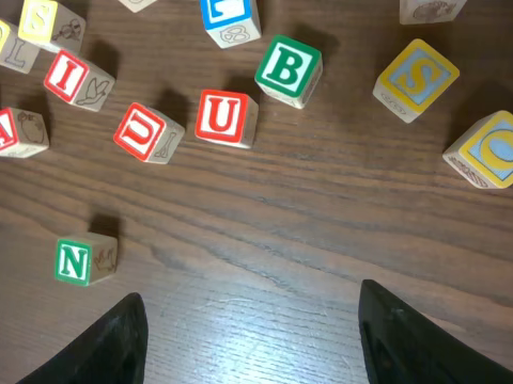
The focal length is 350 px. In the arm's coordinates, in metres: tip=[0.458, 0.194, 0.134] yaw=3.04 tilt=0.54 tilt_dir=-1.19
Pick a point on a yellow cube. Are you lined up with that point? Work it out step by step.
Yellow cube: pixel (420, 74)
Going straight down, the gripper lands at: (298, 251)
Offset right in the picture ≈ 0.068 m
Offset up in the picture ≈ 0.100 m
Picture right, in the arm's axes = (cos(yaw), sin(yaw)) = (cos(3.04), sin(3.04)) = (-0.995, 0.101)
Picture up, in the arm's axes = (-sin(yaw), cos(yaw)) = (-0.101, -0.995)
Move = offset right × picture right + offset up × picture up = 0.068 × (-0.995, 0.101) + 0.100 × (-0.101, -0.995) = (-0.078, -0.093) m
Target = tip + move = (0.458, 0.194) + (-0.078, -0.093) = (0.380, 0.101) m
Length of the move = √((-0.078)² + (-0.093)²) = 0.121 m
Lined up (within 0.02 m)? 0.121 ≥ 0.02, so no
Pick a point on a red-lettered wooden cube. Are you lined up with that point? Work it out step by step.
Red-lettered wooden cube: pixel (150, 134)
Going straight down, the gripper lands at: (298, 251)
Offset right in the picture ≈ -0.091 m
Offset up in the picture ≈ 0.076 m
Picture right, in the arm's axes = (cos(yaw), sin(yaw)) = (cos(3.04), sin(3.04)) = (-0.995, 0.101)
Picture up, in the arm's axes = (-sin(yaw), cos(yaw)) = (-0.101, -0.995)
Move = offset right × picture right + offset up × picture up = -0.091 × (-0.995, 0.101) + 0.076 × (-0.101, -0.995) = (0.083, -0.085) m
Target = tip + move = (0.458, 0.194) + (0.083, -0.085) = (0.541, 0.109) m
Length of the move = √(0.083² + (-0.085)²) = 0.119 m
Lined up (within 0.02 m)? 0.119 ≥ 0.02, so no
